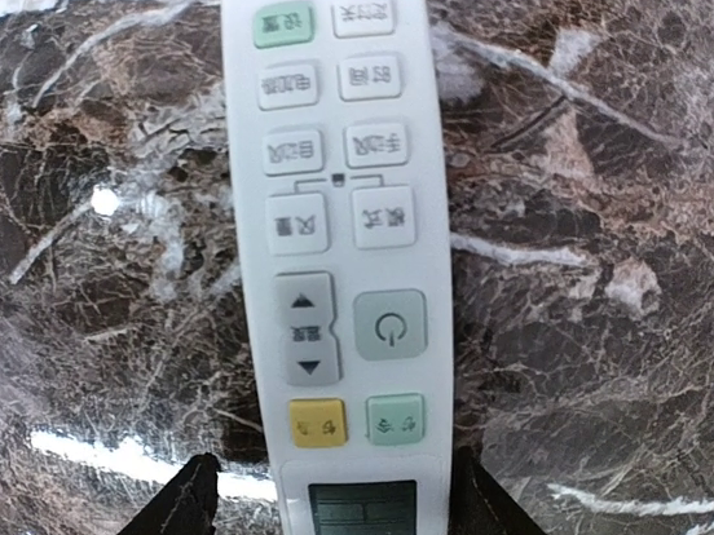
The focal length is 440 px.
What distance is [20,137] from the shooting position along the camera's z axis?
0.088m

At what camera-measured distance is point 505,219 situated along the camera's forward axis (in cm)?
8.9

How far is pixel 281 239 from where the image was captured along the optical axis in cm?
7.1

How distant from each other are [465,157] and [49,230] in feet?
0.328

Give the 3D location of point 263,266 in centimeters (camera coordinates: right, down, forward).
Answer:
(-1.5, 0.0, 7.2)

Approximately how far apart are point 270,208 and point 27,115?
7.8 centimetres

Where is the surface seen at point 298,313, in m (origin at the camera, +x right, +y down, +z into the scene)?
(-0.010, 0.008, 0.073)

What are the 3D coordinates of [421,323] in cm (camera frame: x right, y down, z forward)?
(1.1, 0.9, 7.2)

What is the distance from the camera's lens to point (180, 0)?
8.2 centimetres

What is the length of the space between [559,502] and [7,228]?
0.167m

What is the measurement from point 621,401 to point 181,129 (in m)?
0.123

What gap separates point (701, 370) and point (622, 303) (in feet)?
0.123

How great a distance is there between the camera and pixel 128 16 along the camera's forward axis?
0.083 metres

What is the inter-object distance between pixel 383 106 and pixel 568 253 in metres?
0.053

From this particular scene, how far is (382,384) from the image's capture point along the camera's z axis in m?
0.075

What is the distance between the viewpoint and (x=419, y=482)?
79 millimetres

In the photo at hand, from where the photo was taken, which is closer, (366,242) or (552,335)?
(366,242)

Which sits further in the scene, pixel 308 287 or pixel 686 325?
pixel 686 325

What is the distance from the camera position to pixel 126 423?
10.0 centimetres

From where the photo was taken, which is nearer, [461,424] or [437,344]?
[437,344]

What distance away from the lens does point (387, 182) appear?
0.225ft
